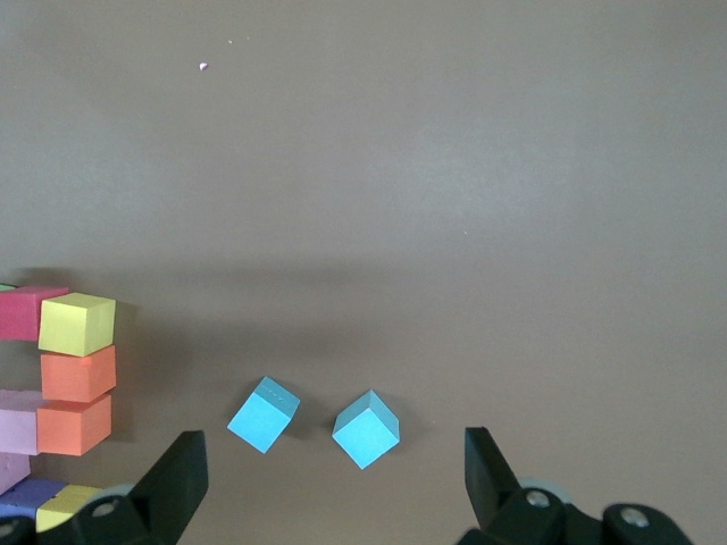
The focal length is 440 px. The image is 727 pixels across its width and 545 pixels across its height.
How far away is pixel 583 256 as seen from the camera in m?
0.557

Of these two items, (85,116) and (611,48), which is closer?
(611,48)

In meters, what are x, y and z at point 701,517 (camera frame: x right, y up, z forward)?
(0.455, -0.329, 0.592)

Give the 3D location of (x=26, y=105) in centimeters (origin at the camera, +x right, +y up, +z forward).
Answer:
(-44.4, 22.2, 57.1)

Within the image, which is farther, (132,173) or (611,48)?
(132,173)

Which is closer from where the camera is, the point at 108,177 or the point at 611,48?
the point at 611,48

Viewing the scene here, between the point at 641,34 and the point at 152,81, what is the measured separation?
60.5 centimetres

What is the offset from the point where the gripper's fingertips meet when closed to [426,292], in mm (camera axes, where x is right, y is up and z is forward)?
(90, 36, 410)

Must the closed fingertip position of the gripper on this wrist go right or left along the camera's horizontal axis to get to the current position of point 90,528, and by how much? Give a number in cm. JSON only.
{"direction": "left", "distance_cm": 5.0}

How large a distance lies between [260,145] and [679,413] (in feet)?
2.138

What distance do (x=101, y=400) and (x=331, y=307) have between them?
0.337 m

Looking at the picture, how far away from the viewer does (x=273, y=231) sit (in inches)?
22.62

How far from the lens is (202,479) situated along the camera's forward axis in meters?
0.149

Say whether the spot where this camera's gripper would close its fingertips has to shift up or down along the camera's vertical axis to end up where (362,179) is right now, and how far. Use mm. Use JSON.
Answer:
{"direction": "up", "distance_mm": 180}

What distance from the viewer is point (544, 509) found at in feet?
0.328

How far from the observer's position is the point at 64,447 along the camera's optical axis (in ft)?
1.831

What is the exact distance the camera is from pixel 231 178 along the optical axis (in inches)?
22.41

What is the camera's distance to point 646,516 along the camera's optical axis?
93 mm

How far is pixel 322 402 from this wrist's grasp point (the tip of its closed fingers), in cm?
45.4

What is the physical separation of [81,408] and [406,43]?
61.9cm

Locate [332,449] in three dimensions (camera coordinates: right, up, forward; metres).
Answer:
(-0.047, -0.242, 0.608)

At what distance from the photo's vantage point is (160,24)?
0.549 m

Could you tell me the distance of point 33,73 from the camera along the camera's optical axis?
0.565 m

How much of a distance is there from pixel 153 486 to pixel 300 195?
48.1 centimetres

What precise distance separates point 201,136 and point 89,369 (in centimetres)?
32.9
